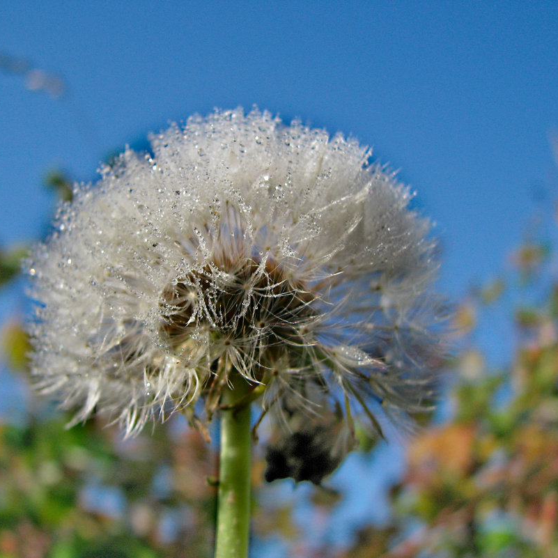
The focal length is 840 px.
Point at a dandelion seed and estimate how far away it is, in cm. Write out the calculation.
Pixel: (237, 280)
Edge pixels: (32, 288), (434, 274)
Size in the image = √((434 − 32)² + (288 − 274)²) = 402 px
Actual size ≈ 4.0 cm
Distance = focal length × actual size / size in the image = 840 × 4.0 / 402 = 8.4 cm
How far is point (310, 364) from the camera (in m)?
0.084
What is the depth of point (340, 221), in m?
0.082
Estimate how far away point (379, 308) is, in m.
0.089
